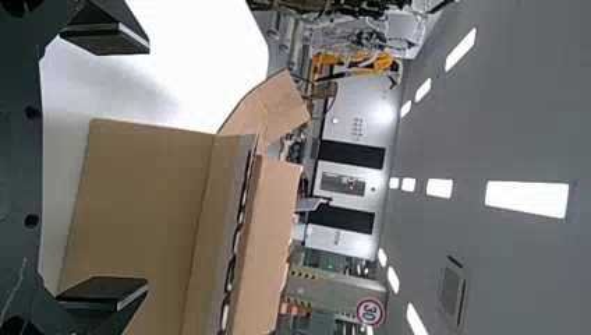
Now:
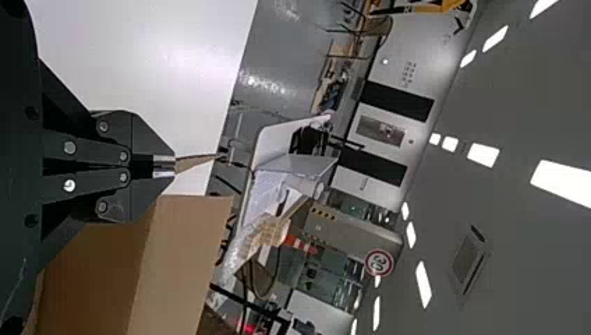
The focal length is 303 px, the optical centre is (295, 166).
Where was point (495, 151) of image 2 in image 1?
[449, 182]
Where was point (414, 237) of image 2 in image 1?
[397, 282]
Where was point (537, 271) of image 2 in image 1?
[515, 283]
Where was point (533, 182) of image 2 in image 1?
[487, 202]
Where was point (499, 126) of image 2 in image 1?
[447, 160]
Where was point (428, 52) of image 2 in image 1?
[371, 108]
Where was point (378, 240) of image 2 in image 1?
[363, 292]
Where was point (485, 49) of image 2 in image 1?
[418, 99]
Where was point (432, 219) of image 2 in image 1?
[410, 259]
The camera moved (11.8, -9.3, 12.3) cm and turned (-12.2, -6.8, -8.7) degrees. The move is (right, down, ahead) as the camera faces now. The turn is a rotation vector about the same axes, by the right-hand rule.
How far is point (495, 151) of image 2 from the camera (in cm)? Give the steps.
Same point in image 1: (449, 182)
Lens distortion: small
Corrected for the turn = (449, 182) rotated by (12.2, 6.8, 8.7) degrees = (498, 144)
Disparity in y = 144 - 151 = -7 px, too small to triangulate
Depth ~ 433.4 cm
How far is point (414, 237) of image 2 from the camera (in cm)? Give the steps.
Same point in image 1: (397, 282)
Lens distortion: small
Corrected for the turn = (397, 282) rotated by (12.2, 6.8, 8.7) degrees = (417, 232)
Disparity in y = 232 - 237 = -5 px, too small to triangulate
Depth ~ 698.9 cm
